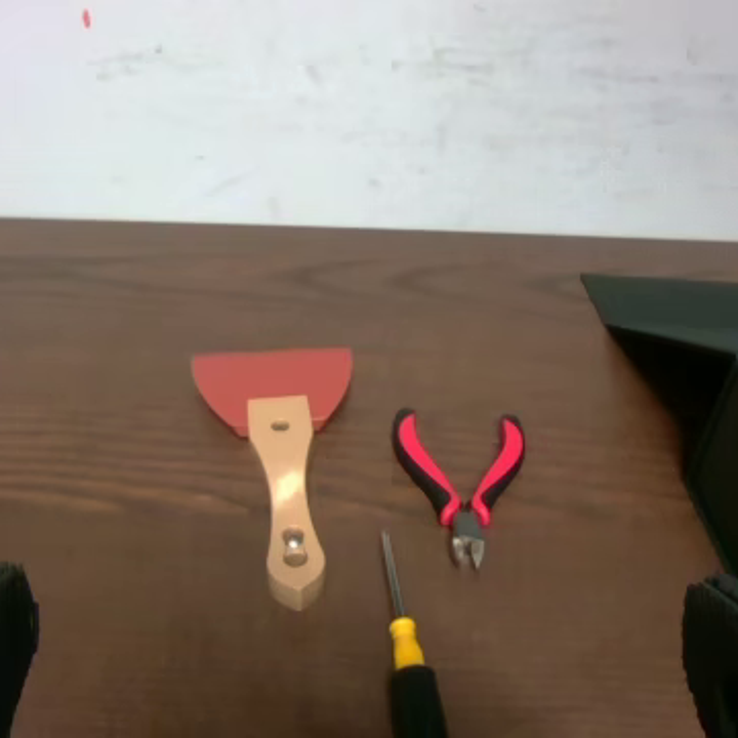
- the wooden handle at (279, 413) forward offset from the gripper tips along the tool axis: 248 mm.
- required lateral move for the screwdriver at (415, 695): Right.
- Up/down (gripper camera) from the gripper axis to the screwdriver at (415, 695): Down.
- left or right from the fingertips to the wooden handle at (279, 413): Left.
- axial distance tip to the screwdriver at (415, 695): 93 mm.
